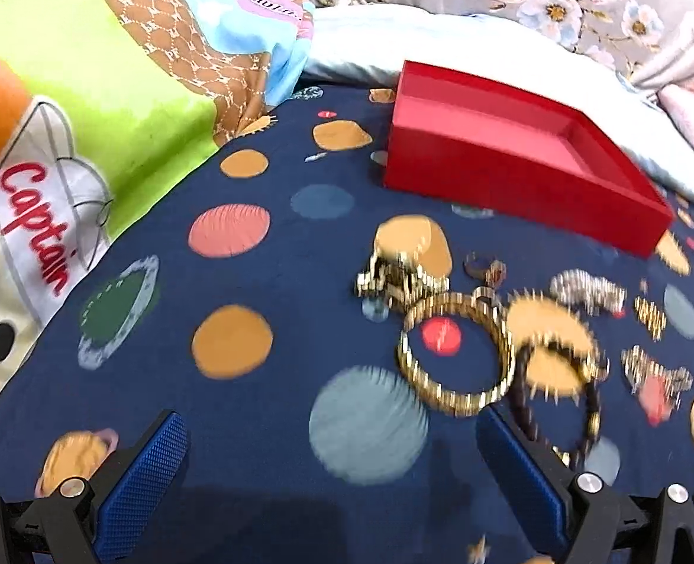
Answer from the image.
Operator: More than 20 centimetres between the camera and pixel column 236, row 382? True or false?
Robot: False.
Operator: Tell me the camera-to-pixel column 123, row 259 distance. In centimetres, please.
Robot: Approximately 18.5 centimetres.
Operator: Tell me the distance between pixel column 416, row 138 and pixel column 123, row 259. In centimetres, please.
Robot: Approximately 19.4 centimetres.
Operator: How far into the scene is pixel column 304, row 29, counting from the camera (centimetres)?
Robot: Approximately 45.8 centimetres.
